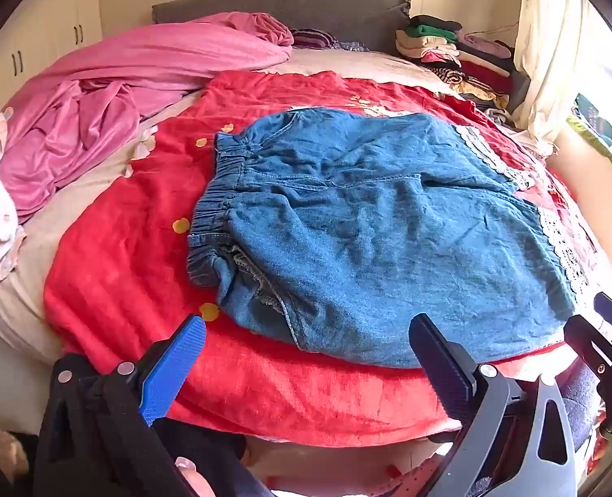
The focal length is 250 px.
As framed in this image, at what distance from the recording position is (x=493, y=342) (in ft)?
0.510

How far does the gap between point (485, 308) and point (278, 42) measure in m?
1.209

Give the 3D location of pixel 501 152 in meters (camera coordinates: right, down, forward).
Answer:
(0.410, -0.201, 0.378)

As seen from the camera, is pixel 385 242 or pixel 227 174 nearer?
pixel 385 242

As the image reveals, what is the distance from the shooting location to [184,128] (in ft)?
1.080

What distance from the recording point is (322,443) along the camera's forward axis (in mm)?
145

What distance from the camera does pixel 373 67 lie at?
2.939 feet

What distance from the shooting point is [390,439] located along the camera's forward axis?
14.6 cm

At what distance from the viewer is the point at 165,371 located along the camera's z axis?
7.0 centimetres

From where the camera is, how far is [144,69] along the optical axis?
1.294 ft

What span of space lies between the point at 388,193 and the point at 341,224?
65mm

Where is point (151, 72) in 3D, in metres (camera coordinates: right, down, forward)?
(-0.381, -0.435, 0.412)

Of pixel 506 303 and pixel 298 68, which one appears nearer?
pixel 506 303

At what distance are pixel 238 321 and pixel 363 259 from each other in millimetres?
106

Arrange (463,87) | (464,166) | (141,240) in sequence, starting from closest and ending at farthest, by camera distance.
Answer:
(141,240) < (464,166) < (463,87)

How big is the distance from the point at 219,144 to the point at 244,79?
0.430 metres

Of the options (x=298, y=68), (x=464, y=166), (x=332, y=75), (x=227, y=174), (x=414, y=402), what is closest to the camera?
(x=414, y=402)

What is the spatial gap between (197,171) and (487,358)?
360 mm

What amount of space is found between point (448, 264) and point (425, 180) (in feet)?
0.375

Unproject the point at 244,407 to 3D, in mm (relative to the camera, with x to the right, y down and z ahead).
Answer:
(-41, 107, 140)

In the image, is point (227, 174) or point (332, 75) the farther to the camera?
point (332, 75)

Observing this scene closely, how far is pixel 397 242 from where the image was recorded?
20.3 centimetres

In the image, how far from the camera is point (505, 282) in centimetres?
18.3
